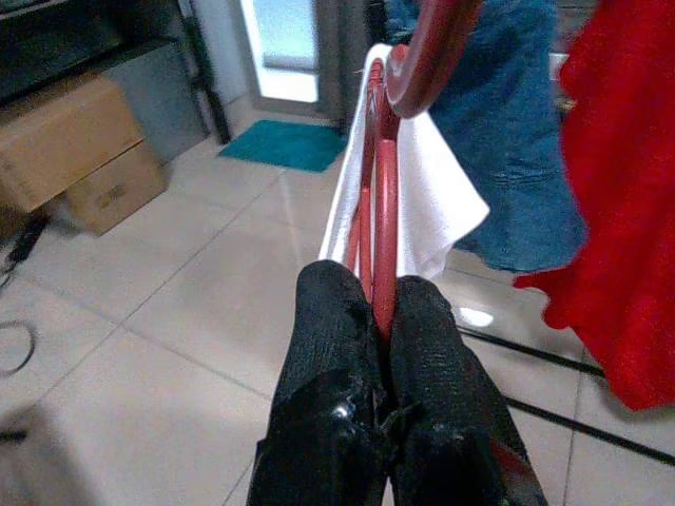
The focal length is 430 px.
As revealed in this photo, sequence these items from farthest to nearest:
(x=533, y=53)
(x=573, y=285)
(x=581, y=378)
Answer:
(x=581, y=378) > (x=573, y=285) > (x=533, y=53)

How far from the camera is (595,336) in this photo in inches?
27.77

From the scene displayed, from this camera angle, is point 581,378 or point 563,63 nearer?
point 563,63

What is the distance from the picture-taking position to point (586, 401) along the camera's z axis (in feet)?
2.783

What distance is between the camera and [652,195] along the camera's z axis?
1.714ft

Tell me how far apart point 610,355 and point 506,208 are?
38.8 cm

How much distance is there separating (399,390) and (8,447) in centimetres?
121.7

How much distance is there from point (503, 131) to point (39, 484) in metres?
1.088

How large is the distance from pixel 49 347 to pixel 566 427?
1.247 m

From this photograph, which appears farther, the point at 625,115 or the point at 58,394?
the point at 58,394

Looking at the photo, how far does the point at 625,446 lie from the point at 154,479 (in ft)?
2.963

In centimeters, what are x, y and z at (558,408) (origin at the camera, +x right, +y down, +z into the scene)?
(44.0, 31.7, 84.3)

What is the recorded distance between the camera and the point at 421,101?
0.067 metres

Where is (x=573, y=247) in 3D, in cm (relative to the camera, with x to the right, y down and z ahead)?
(29.1, -0.3, 52.2)

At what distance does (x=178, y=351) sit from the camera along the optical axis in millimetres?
1037

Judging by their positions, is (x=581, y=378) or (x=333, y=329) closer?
(x=333, y=329)

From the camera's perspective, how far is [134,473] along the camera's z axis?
85.4 cm

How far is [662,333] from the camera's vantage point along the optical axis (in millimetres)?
585

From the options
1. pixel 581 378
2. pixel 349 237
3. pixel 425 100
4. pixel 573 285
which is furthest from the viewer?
pixel 581 378

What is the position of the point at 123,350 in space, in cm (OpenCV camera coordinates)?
(-54.3, 25.4, 106.7)

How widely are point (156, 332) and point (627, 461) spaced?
1056mm

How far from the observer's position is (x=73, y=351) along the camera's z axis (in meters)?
1.092

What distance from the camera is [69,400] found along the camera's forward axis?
3.268ft
